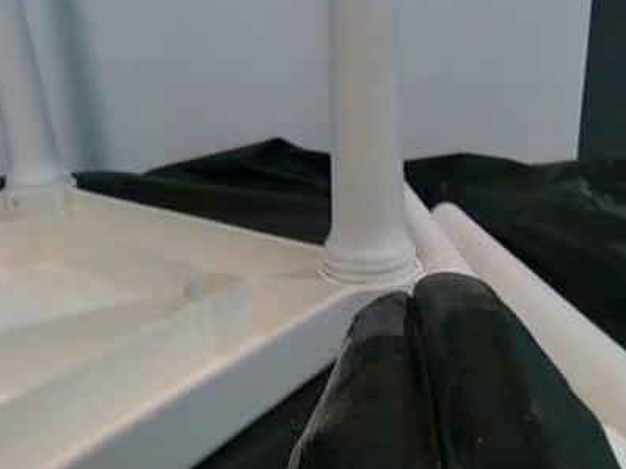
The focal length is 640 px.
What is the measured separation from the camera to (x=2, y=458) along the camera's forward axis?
0.243 metres

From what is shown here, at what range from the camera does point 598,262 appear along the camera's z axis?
0.375 meters

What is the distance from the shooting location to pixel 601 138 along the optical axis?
0.745 m

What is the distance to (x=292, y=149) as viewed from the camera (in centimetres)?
67.8

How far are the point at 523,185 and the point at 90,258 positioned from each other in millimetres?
337

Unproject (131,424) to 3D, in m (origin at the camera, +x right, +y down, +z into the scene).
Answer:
(-0.066, 0.070, 0.238)

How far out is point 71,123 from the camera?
699 millimetres

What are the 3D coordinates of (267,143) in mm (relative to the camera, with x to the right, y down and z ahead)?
(-47, -96, 681)

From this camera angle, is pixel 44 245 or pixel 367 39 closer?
pixel 367 39

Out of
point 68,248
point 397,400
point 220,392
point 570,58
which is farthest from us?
point 570,58

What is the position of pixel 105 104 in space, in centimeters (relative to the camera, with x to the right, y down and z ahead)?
(-21.8, -13.8, 69.3)

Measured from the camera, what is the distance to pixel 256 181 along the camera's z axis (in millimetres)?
663

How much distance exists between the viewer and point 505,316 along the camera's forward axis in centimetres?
8.1

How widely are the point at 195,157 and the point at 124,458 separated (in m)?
0.504

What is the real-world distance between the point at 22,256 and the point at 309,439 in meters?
0.444

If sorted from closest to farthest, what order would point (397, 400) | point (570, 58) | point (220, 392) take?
point (397, 400) → point (220, 392) → point (570, 58)

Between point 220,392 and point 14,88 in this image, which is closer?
point 220,392

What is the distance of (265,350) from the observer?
0.290 meters

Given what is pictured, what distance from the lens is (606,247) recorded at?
39.6 cm

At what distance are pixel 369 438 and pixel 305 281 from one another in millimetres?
291

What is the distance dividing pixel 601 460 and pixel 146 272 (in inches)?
14.72

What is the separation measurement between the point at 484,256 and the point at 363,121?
123 millimetres

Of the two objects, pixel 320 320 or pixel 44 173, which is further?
pixel 44 173
